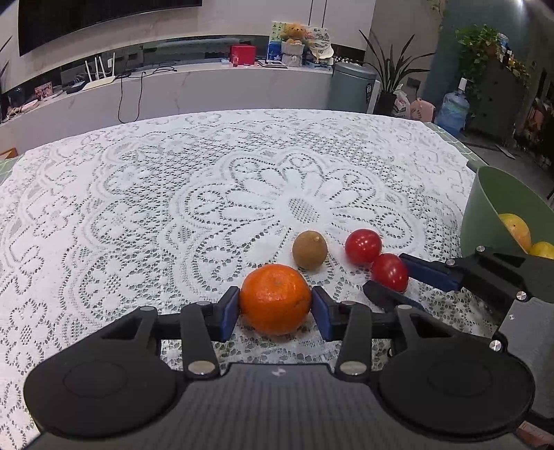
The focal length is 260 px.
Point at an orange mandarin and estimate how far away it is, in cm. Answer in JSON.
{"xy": [275, 299], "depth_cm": 13.0}
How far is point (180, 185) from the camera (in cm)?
25.6
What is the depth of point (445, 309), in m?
0.18
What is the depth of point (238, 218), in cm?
22.9
